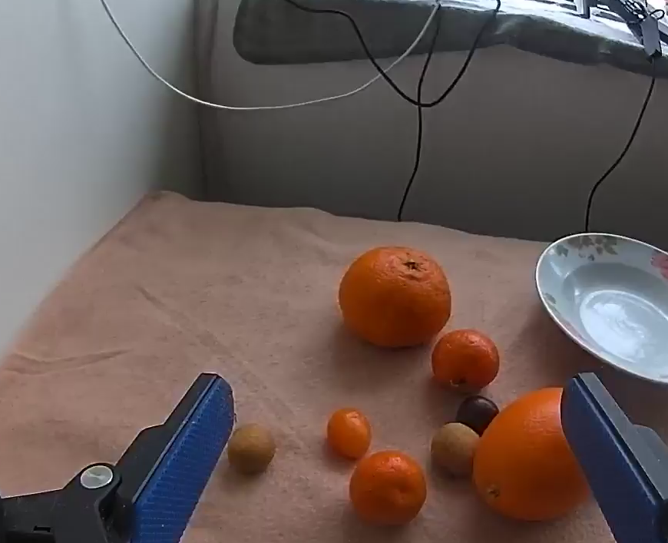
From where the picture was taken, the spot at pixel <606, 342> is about 30.3 centimeters away.
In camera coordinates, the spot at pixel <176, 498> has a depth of 8.3 centimeters.
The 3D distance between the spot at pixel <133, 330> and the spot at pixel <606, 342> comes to 34.1 centimeters.
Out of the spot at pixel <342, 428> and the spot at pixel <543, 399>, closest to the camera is the spot at pixel <543, 399>.
